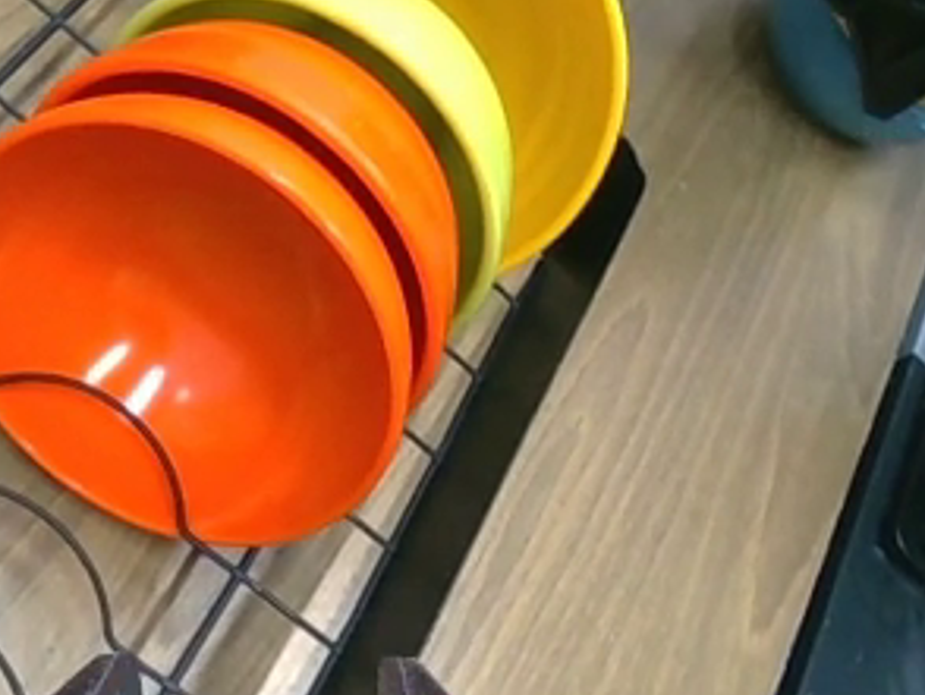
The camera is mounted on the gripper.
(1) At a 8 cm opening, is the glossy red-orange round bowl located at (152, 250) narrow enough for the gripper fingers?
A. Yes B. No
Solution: B. No
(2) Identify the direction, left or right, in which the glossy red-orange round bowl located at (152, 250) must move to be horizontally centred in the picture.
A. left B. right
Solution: B. right
